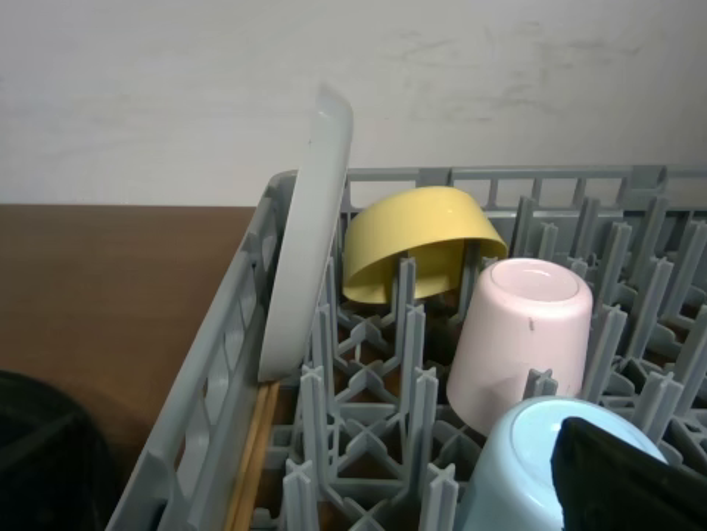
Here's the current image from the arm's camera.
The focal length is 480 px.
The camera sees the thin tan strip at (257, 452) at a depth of 281 mm.
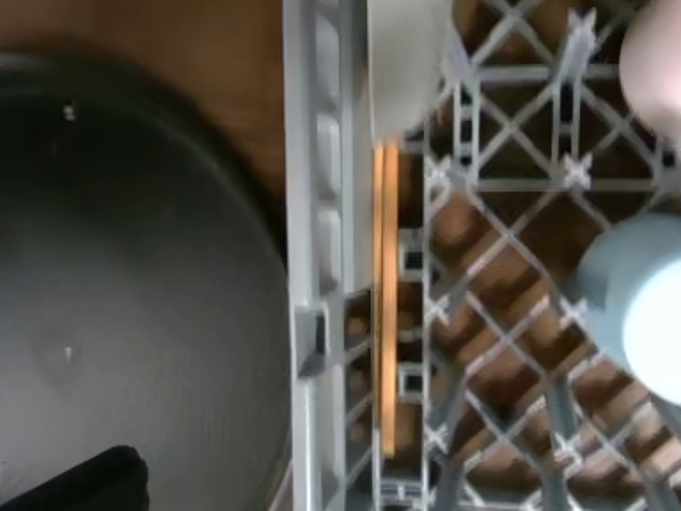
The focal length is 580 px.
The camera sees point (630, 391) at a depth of 289 mm.
